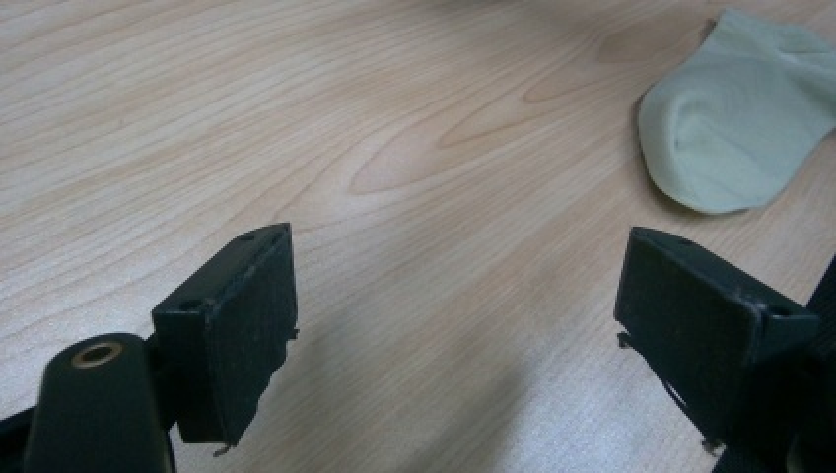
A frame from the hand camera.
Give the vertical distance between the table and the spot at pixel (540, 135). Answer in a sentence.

The spot at pixel (540, 135) is 0cm above the table.

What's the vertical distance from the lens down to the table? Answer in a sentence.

The lens's height over the table is 11cm.

